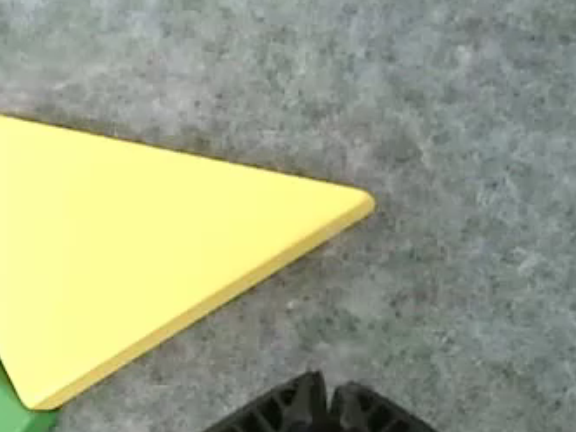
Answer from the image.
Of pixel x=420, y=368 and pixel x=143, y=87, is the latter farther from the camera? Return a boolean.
True
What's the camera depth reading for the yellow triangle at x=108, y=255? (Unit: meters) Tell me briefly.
Its depth is about 0.140 m.
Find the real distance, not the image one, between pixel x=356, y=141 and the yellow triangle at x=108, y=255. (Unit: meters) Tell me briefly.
Somewhere around 0.048 m.
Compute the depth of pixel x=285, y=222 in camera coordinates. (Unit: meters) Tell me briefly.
0.134 m from the camera.
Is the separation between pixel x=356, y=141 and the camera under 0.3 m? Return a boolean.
True
